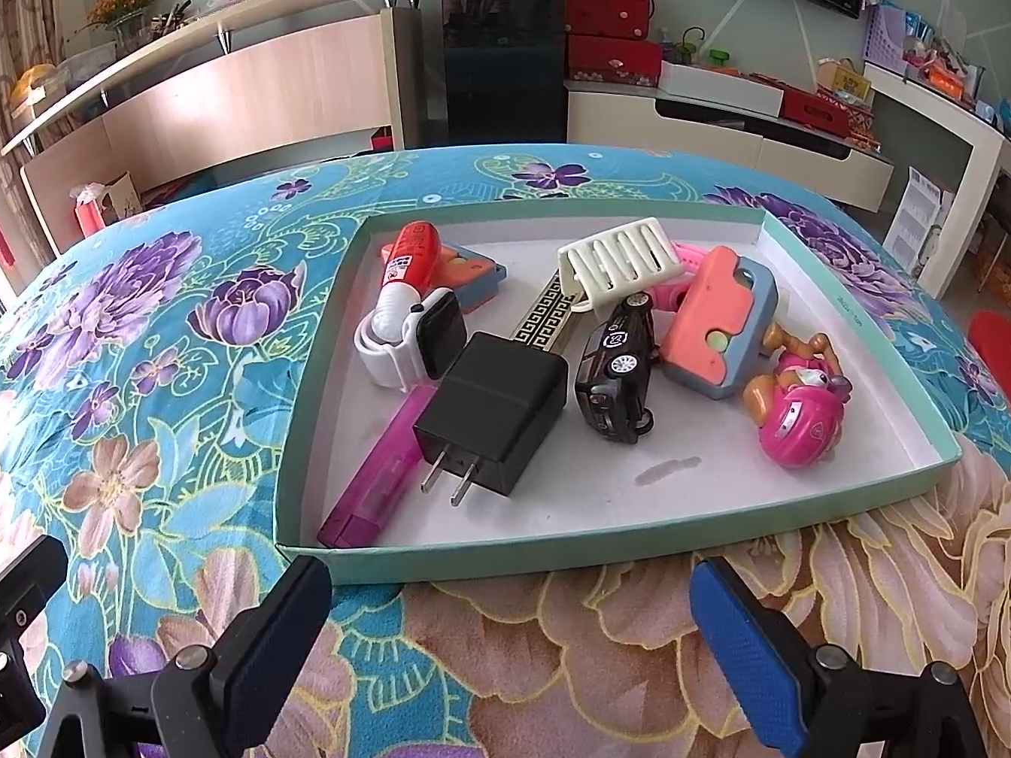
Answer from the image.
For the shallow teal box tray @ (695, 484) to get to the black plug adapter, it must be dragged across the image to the left.
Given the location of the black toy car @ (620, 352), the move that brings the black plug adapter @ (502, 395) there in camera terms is 4.5 cm right, 1.8 cm up and 0.8 cm forward.
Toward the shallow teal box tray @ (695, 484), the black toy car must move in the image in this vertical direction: down.
